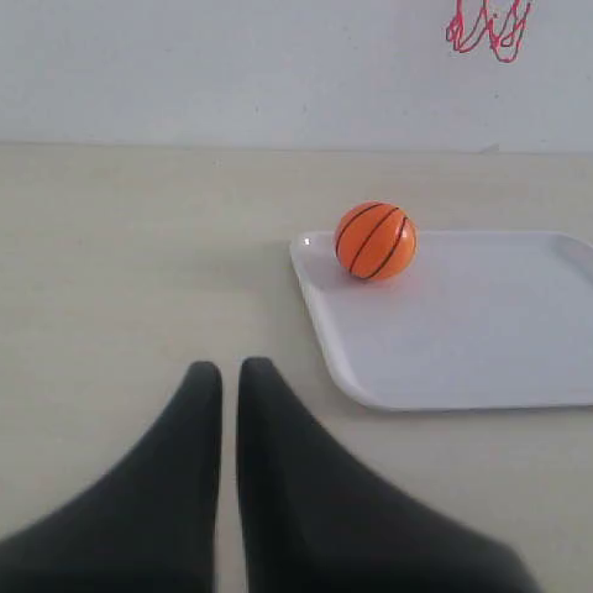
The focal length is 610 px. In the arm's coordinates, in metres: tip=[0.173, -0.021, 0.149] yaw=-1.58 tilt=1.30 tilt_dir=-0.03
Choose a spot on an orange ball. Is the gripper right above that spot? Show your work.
Orange ball: pixel (376, 241)
Where the gripper would land: below the image
Error right in the image: about 0.111 m
Error up in the image: about 0.283 m
Image right, in the arm's axes = (cos(yaw), sin(yaw)) = (cos(-1.58), sin(-1.58)) = (-0.009, -1.000)
Image up, in the arm's axes = (-sin(yaw), cos(yaw)) = (1.000, -0.009)
Move = error right * image right + error up * image up = 0.111 * (-0.009, -1.000) + 0.283 * (1.000, -0.009) = (0.282, -0.114) m
Target = tip + move = (0.173, -0.021) + (0.282, -0.114) = (0.455, -0.135) m
Distance to move = sqrt(0.282^2 + (-0.114)^2) = 0.304 m
Lined up (within 0.02 m)? 0.304 >= 0.02, so no
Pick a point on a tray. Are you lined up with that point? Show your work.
Tray: pixel (478, 332)
Where the gripper would land: below the image
Error right in the image: about 0.183 m
Error up in the image: about 0.237 m
Image right, in the arm's axes = (cos(yaw), sin(yaw)) = (cos(-1.58), sin(-1.58)) = (-0.009, -1.000)
Image up, in the arm's axes = (-sin(yaw), cos(yaw)) = (1.000, -0.009)
Move = error right * image right + error up * image up = 0.183 * (-0.009, -1.000) + 0.237 * (1.000, -0.009) = (0.235, -0.185) m
Target = tip + move = (0.173, -0.021) + (0.235, -0.185) = (0.408, -0.206) m
Distance to move = sqrt(0.235^2 + (-0.185)^2) = 0.299 m
Lined up (within 0.02 m)? 0.299 >= 0.02, so no
